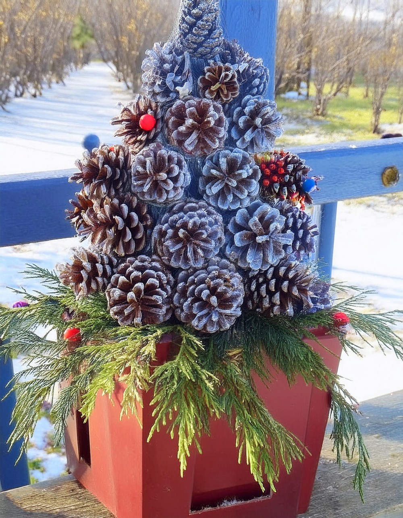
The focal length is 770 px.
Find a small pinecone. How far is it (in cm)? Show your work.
Position in the image: (210, 296)
Edges: (187, 322), (234, 266)
Span in pixels = √((234 − 187)² + (322 − 266)²) = 73 px
Actual span ≈ 6.0 cm
Depth = focal length × actual span / span in pixels = 770 × 6.0 / 73 = 63.3 cm
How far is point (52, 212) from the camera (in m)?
0.828
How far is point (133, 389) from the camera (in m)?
0.590
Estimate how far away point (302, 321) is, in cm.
66.4
